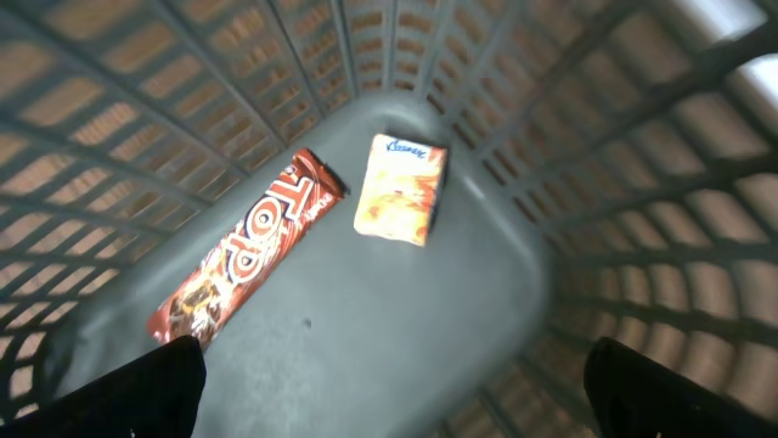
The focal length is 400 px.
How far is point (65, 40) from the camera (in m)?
0.13
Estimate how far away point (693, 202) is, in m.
0.16
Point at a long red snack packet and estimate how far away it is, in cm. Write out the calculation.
Location: (304, 194)
Edge pixels: (223, 236), (266, 275)
Size in the image = sqrt((266 - 223)**2 + (275 - 236)**2) = 58 px
Physical size ~ 4.3 cm
Distance from the camera = focal length * physical size / size in the image = 400 * 4.3 / 58 = 29.7 cm
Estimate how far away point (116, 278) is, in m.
0.29
